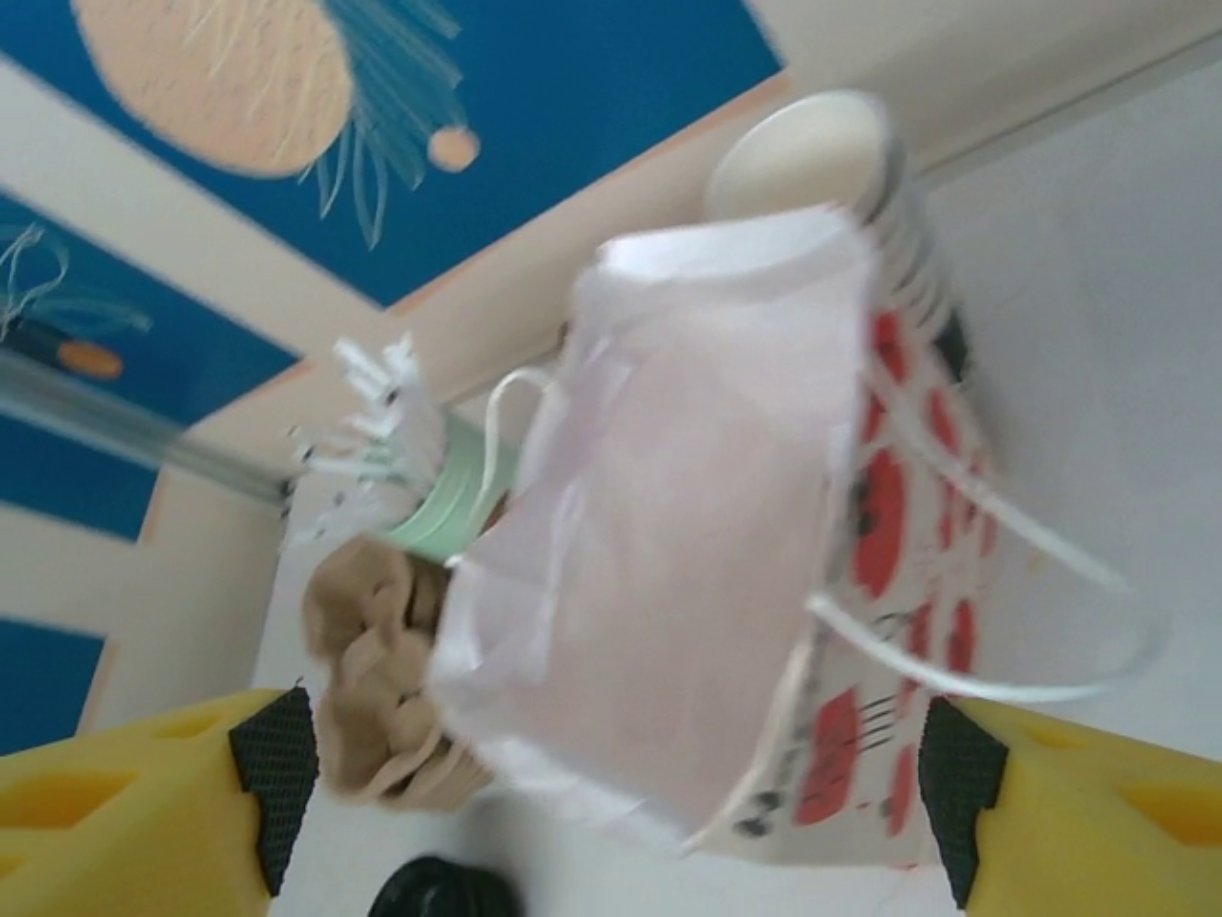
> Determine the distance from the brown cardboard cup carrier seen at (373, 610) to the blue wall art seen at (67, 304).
0.427 m
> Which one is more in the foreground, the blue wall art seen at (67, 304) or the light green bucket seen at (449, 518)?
the light green bucket
